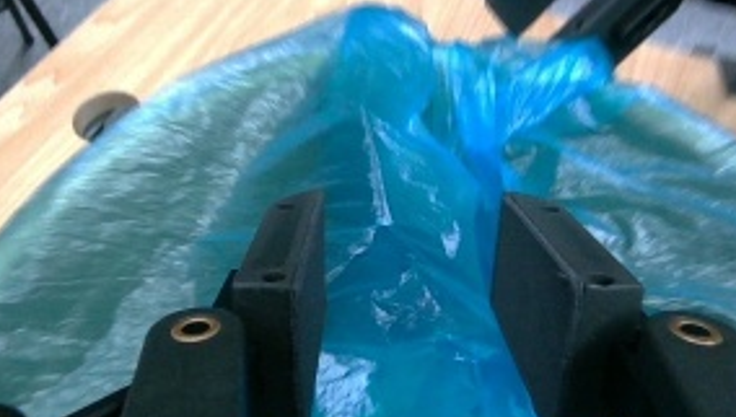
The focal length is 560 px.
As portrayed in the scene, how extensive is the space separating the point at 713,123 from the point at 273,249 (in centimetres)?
42.9

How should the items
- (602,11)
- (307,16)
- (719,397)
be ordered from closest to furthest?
(719,397)
(602,11)
(307,16)

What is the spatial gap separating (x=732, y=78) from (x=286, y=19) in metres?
0.356

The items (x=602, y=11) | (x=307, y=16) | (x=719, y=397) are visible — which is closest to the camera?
(x=719, y=397)

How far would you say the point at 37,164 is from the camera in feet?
1.269

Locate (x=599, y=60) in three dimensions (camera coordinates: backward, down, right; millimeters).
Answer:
(-181, -47, 74)

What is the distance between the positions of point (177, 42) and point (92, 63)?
68 millimetres

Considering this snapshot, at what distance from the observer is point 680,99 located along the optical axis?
42.6cm

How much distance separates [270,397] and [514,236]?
48mm

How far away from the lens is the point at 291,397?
0.079m

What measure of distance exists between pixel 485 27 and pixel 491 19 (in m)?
0.011

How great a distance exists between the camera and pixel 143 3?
481mm

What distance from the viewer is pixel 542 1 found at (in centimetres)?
22.5

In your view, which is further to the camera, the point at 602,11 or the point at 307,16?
the point at 307,16

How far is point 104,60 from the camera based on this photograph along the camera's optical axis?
0.444 m

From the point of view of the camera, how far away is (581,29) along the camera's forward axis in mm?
180

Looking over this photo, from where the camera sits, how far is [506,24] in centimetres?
22.8

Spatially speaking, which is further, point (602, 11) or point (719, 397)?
point (602, 11)

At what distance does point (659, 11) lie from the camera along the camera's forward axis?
0.591 feet

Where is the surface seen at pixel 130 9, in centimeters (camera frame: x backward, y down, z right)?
(-47.8, -17.0, -20.2)

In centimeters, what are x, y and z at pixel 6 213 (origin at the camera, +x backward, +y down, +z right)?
(-36.5, 0.3, -23.8)

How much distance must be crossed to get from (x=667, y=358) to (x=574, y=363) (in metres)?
0.014
